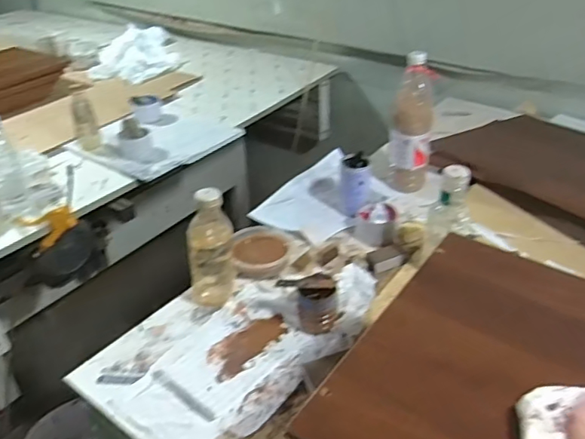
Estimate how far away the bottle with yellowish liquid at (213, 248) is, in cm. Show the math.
Edges: (208, 187), (212, 308)
True span ≈ 20.5 cm
Span in pixels = √((212 - 208)² + (308 - 187)²) = 121 px
Focal length ≈ 530 px
Depth = focal length · true span / span in pixels = 530 · 20.5 / 121 = 89.8 cm
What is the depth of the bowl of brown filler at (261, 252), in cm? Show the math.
Edges: (232, 251), (290, 251)
True span ≈ 11.3 cm
Span in pixels = 290 - 232 = 58 px
Depth = focal length · true span / span in pixels = 530 · 11.3 / 58 = 103.3 cm
